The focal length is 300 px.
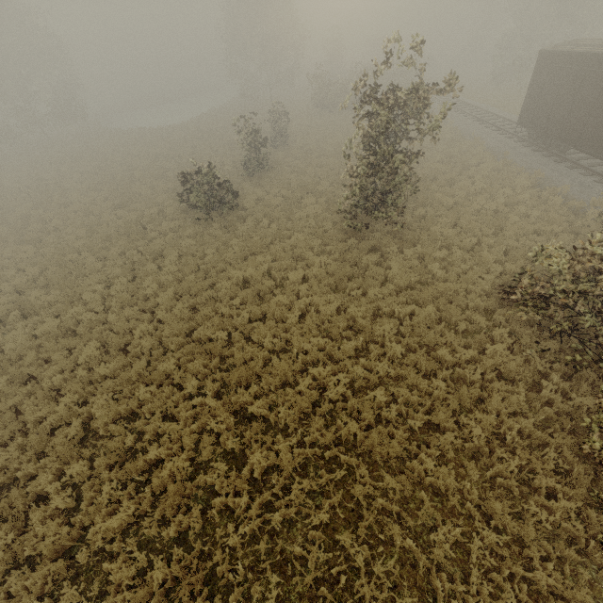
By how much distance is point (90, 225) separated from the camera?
18312mm

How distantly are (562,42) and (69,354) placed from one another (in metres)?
27.6

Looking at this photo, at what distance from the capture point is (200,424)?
26.3 feet

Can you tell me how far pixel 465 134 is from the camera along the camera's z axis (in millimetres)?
23141

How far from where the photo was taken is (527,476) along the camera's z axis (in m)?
6.49

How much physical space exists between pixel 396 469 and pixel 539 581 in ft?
8.98

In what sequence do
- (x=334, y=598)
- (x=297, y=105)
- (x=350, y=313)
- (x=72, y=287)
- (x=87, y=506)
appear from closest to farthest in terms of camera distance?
(x=334, y=598)
(x=87, y=506)
(x=350, y=313)
(x=72, y=287)
(x=297, y=105)

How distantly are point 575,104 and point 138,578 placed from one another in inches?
955

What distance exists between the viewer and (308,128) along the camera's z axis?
30000 millimetres

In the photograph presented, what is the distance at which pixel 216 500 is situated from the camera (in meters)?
6.55

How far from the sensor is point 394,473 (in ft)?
22.3

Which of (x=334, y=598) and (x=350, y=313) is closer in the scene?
(x=334, y=598)

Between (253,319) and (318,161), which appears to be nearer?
(253,319)

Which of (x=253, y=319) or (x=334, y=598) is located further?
(x=253, y=319)

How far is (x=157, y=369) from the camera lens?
902cm

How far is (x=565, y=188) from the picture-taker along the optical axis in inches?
567

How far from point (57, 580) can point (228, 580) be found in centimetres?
351

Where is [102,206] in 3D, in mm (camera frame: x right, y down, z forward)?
(-13229, -6286, 20016)

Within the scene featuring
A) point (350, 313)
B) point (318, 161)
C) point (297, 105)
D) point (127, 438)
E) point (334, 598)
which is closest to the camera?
point (334, 598)
